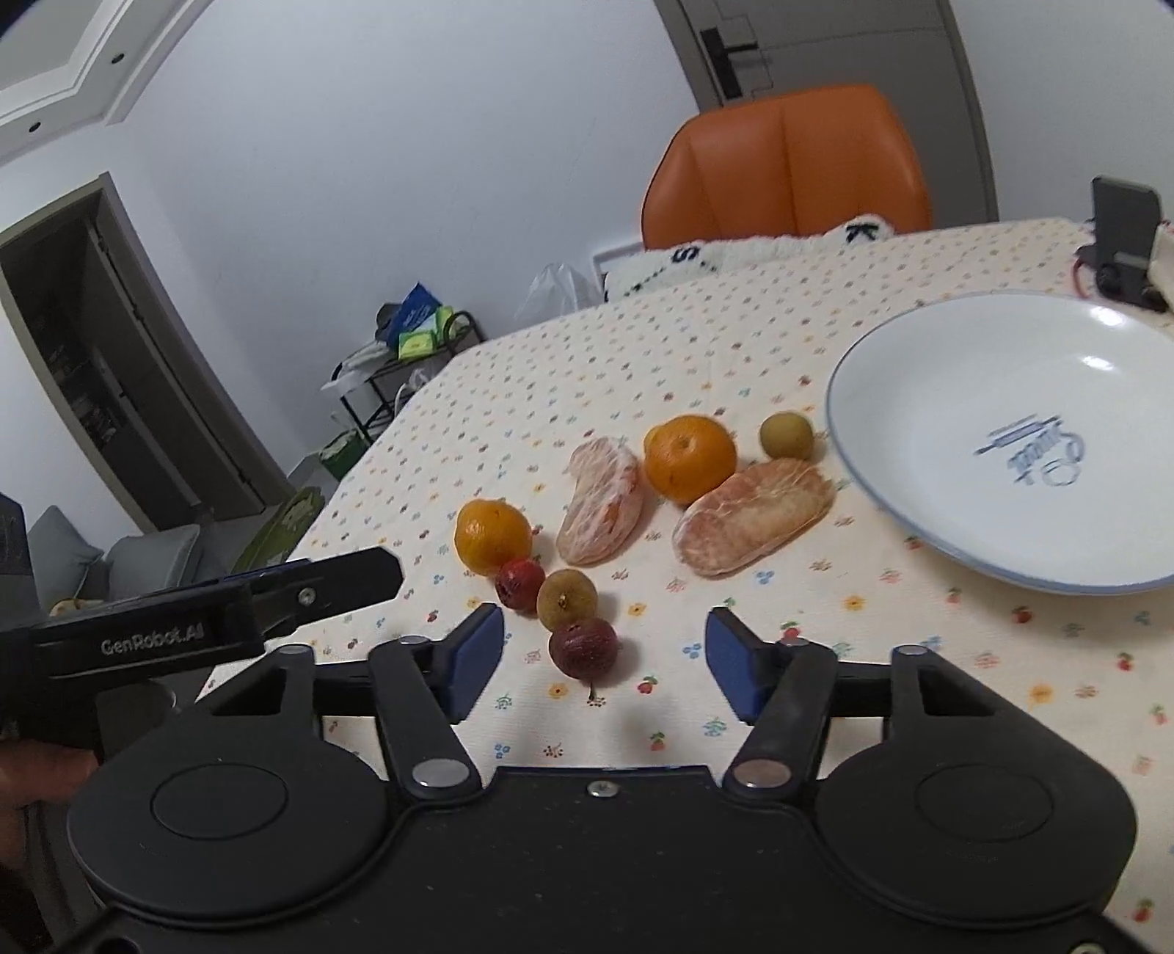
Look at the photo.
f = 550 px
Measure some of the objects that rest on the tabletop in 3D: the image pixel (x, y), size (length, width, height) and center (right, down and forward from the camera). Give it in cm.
peeled citrus segment: [762, 506]; [7.1, 2.8, 2.0]; [7.1, 1.8, 22.4] cm

